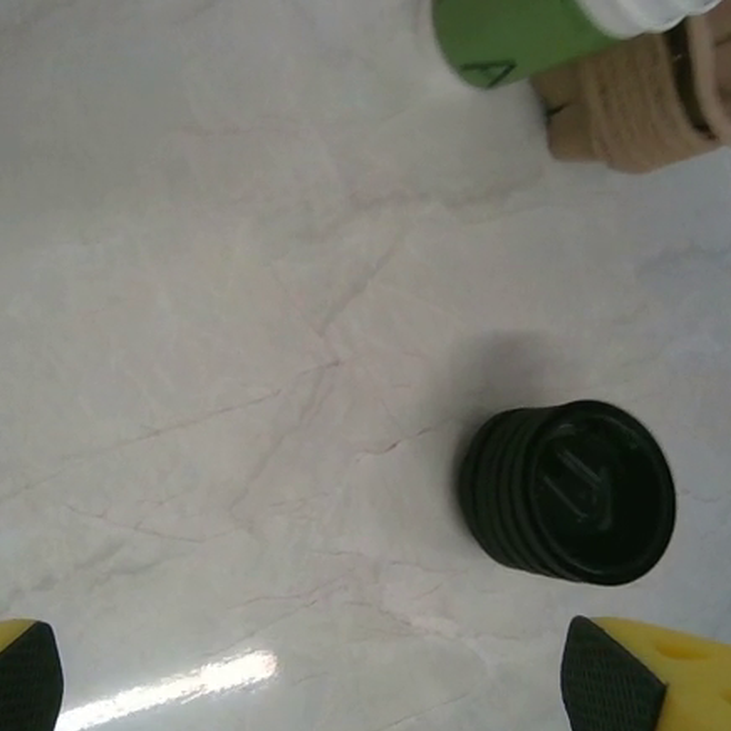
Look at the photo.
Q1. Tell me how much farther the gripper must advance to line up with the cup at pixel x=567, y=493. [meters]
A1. 0.214 meters

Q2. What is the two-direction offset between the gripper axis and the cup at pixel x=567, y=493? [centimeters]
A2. Right: 13.4 centimeters / down: 11.6 centimeters

